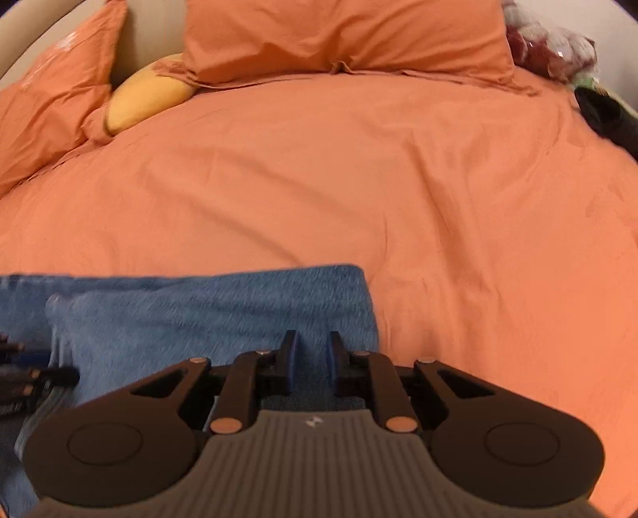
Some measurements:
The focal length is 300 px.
**Question:** The spot at pixel <476, 481> or the spot at pixel <455, 181>, which one's closer? Answer in a sentence.
**Answer:** Of the spot at pixel <455, 181> and the spot at pixel <476, 481>, nearest the camera position is the spot at pixel <476, 481>.

**Question:** Give me the range from the camera to the spot at pixel <537, 350>. Answer in a sentence.
**Answer:** From the viewpoint of this photo, the spot at pixel <537, 350> is 14.6cm away.

**Question:** Is the spot at pixel <477, 424> in front of the spot at pixel <385, 92>, as seen from the camera? (yes/no)
**Answer:** Yes.

